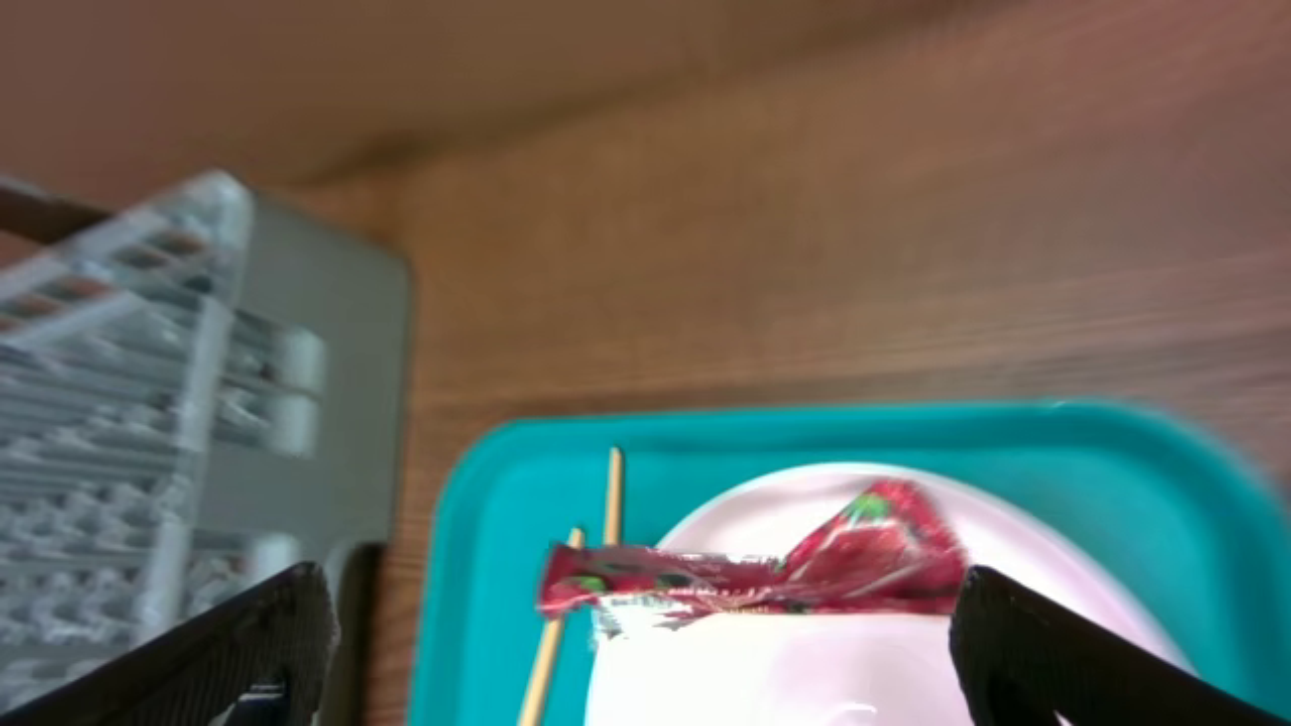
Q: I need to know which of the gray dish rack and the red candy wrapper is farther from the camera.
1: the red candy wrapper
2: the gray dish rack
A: 2
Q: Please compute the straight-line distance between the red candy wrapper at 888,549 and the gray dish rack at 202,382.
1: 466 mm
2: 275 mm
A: 2
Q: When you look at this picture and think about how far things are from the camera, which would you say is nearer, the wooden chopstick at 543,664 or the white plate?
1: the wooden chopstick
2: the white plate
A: 2
